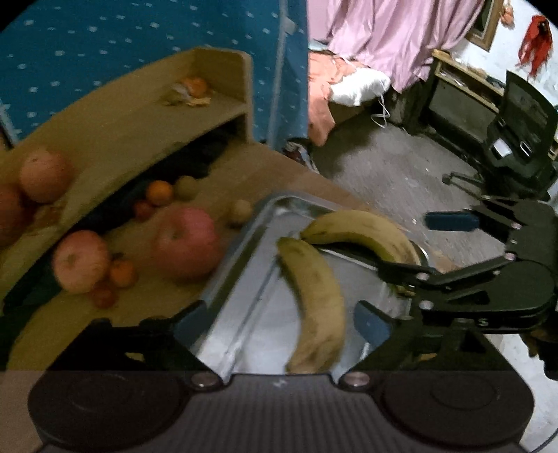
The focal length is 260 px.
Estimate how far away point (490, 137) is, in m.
1.07
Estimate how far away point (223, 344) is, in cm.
21.3
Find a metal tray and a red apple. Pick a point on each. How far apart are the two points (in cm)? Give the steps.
Metal tray: at (253, 335), depth: about 21.9 cm
Red apple: at (187, 250), depth: about 21.0 cm
Gap in the image plane: about 9.3 cm
Depth gap = 21.9 - 21.0 = 0.9 cm
Total distance = sqrt(gap in the image plane^2 + depth gap^2) = sqrt(9.3^2 + 0.9^2) = 9.3 cm
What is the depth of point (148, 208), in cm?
27.8
